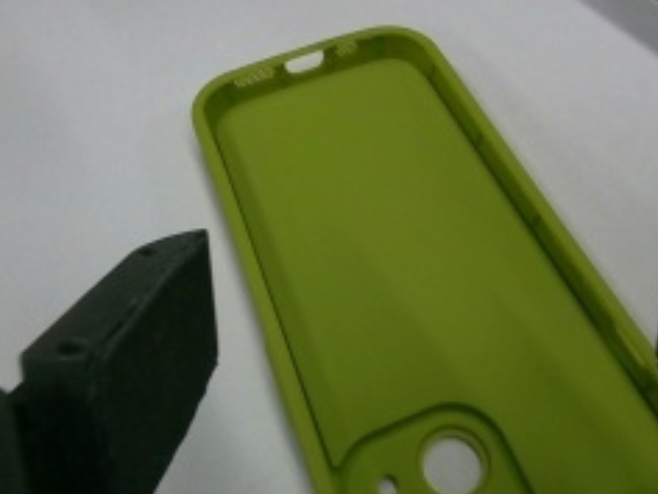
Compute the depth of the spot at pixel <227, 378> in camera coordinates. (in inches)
6
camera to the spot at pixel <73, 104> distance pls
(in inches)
8
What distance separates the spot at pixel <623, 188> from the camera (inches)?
6
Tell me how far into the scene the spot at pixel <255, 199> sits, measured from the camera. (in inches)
7
